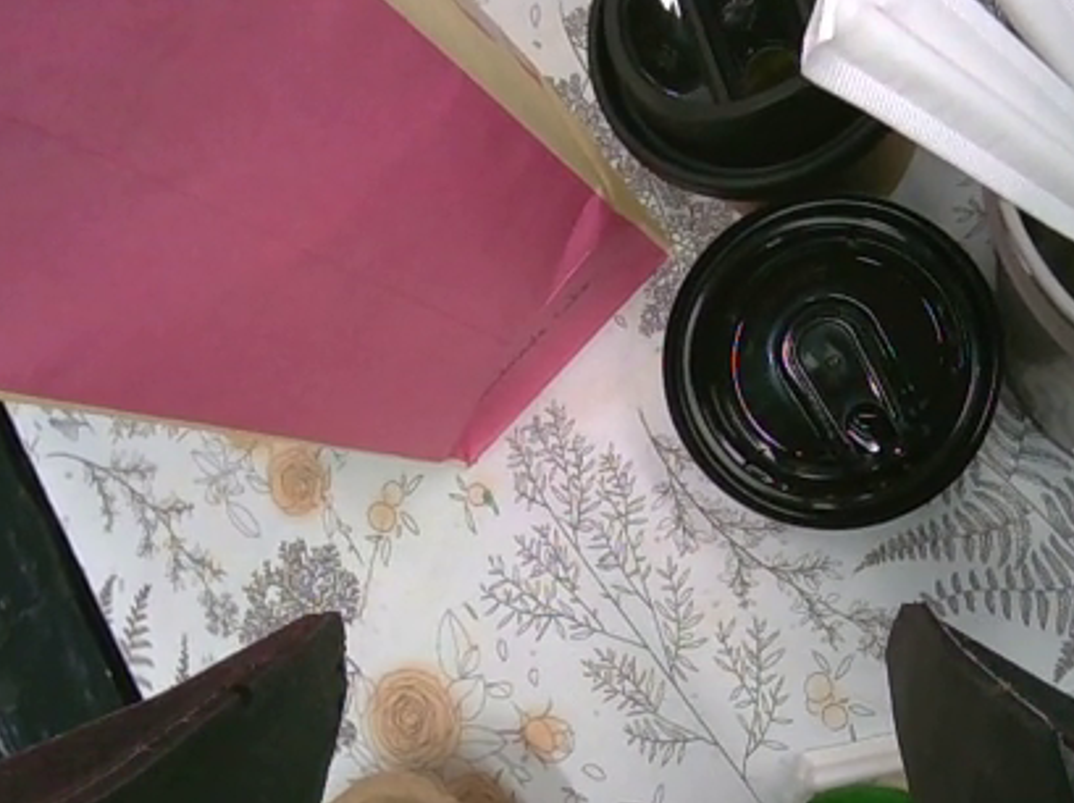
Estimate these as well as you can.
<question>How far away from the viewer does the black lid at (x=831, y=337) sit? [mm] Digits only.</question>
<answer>288</answer>
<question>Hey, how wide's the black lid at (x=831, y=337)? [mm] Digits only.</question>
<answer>88</answer>
